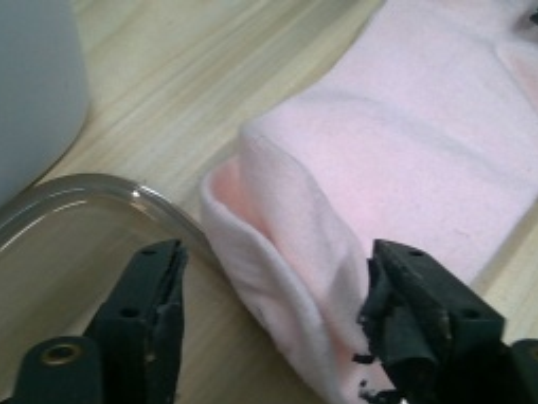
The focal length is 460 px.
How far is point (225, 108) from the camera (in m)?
0.160
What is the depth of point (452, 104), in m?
0.158
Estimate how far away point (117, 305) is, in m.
0.073
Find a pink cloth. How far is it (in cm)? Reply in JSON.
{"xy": [462, 119], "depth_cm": 15.6}
